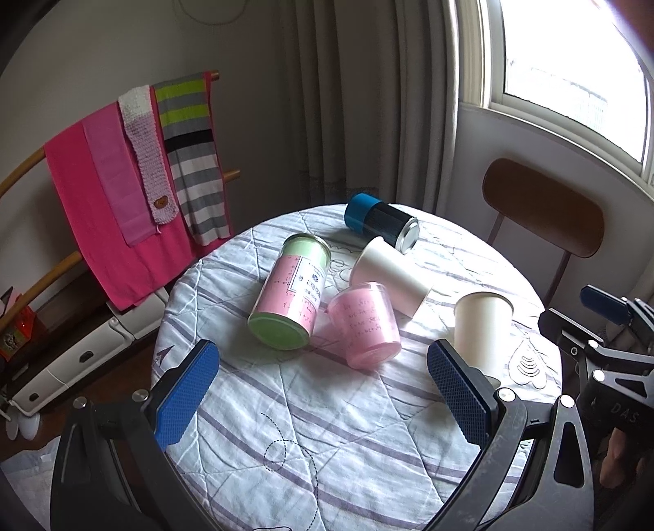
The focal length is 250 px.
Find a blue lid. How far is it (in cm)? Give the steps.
Position in the image: (361, 210)
Edges: (349, 228), (368, 195)
Size in pixels = sqrt((368 - 349)**2 + (228 - 195)**2) = 38 px
Actual size ~ 6.4 cm
Distance from the camera = focal length * actual size / size in pixels = 250 * 6.4 / 38 = 42.1 cm
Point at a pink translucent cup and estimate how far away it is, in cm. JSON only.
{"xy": [364, 325], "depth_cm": 22.7}
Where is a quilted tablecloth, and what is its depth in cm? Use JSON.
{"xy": [311, 449], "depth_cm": 18.4}
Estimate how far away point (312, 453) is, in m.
0.182
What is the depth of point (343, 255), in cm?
38.7
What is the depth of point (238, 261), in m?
0.390
